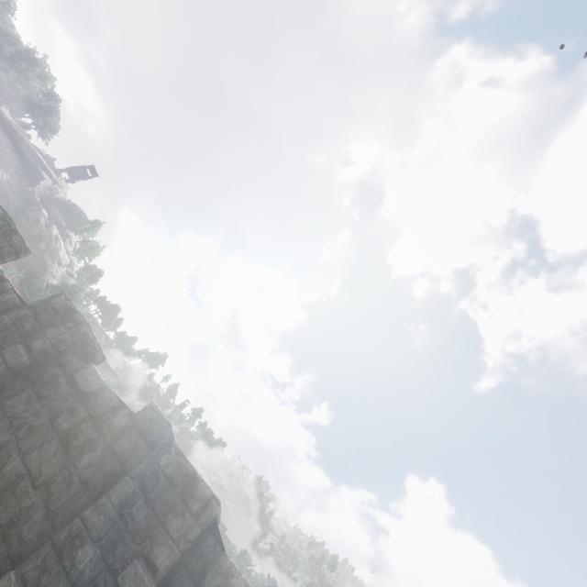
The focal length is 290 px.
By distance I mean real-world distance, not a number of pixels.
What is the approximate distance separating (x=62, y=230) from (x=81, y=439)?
267 ft

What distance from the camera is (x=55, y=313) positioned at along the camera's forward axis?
19.7 feet

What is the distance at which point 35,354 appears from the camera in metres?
5.38

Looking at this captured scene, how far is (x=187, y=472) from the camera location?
4398mm

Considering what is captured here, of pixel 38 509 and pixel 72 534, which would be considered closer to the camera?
pixel 72 534

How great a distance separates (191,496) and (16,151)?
78.3 metres

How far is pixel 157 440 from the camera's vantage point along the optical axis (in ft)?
16.4

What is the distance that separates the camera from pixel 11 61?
6109 centimetres

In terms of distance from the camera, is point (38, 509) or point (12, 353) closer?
point (38, 509)

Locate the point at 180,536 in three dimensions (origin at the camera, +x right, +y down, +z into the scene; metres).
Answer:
(-1.50, 3.21, 3.88)

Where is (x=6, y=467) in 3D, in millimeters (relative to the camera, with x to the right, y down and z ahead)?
(-4311, 2614, 4414)

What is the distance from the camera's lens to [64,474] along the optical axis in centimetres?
446

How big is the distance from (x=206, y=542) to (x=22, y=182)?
74395 mm

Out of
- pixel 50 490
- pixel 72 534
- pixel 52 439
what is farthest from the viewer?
pixel 52 439

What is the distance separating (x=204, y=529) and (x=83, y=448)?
2381mm

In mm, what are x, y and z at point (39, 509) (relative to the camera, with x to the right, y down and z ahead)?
(-3574, 3044, 4137)

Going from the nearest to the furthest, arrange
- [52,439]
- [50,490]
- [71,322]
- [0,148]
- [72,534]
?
[72,534] → [50,490] → [52,439] → [71,322] → [0,148]

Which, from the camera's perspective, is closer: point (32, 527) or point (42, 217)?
point (32, 527)

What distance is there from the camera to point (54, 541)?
3.65 m

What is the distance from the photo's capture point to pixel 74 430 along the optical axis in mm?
4902

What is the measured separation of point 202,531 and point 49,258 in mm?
64529

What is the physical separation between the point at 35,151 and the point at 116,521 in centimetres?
7873

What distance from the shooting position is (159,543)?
3.80 m
